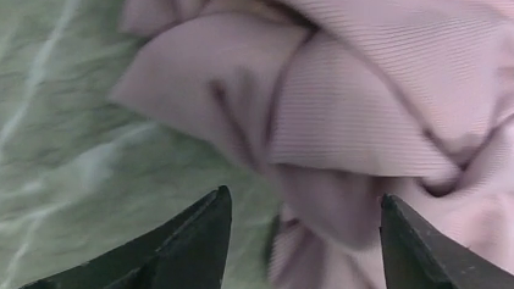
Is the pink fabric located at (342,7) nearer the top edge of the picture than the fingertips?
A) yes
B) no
A
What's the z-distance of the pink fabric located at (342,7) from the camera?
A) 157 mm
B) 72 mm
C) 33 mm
A
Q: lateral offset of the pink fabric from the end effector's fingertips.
Right 12 mm.
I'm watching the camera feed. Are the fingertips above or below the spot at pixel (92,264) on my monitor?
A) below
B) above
B
